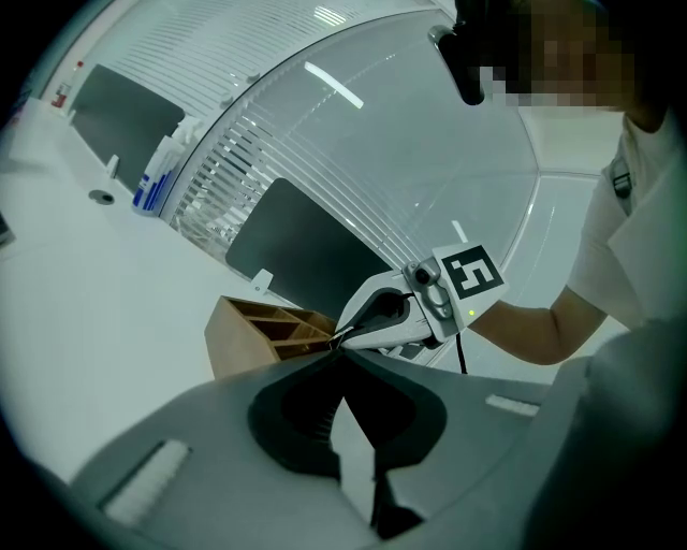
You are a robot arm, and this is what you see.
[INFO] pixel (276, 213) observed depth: 33 centimetres
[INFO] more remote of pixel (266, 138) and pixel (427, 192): pixel (427, 192)
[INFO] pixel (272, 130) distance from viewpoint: 30 centimetres
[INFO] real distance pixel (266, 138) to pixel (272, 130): 2 centimetres
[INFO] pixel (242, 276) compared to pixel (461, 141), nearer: pixel (242, 276)
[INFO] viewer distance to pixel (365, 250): 41 centimetres
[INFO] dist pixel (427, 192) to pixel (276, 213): 46 centimetres
